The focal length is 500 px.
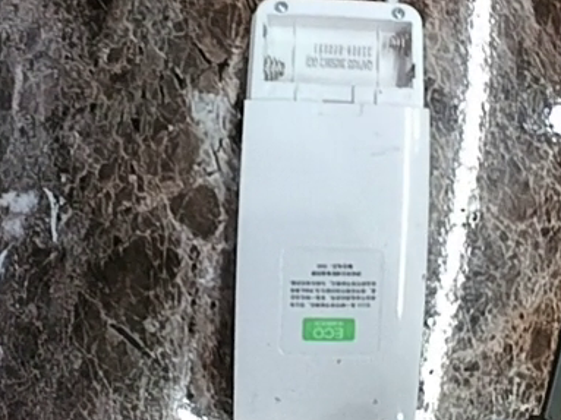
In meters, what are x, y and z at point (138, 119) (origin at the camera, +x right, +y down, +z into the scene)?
(-0.047, -0.030, 0.160)

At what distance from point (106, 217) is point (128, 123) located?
32 mm

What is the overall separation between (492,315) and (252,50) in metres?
0.115

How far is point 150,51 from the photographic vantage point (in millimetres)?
161

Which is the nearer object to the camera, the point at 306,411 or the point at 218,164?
the point at 306,411

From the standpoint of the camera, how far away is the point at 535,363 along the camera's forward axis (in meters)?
0.153

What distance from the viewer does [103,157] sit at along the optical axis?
161 mm

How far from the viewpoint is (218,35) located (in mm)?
160

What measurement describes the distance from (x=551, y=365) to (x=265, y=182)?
117 mm

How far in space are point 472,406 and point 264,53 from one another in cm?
13.4

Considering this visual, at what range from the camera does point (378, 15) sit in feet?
0.470

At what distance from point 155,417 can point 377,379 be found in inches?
3.00

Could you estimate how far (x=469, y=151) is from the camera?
0.155 m

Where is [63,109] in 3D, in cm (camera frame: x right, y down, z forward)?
(-7.6, -3.4, 16.2)

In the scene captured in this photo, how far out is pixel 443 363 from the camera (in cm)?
15.4

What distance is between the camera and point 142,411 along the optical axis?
158mm

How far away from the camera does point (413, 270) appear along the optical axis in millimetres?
138

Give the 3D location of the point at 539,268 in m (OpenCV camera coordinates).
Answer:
(0.087, 0.020, 0.154)

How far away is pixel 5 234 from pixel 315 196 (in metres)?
0.111
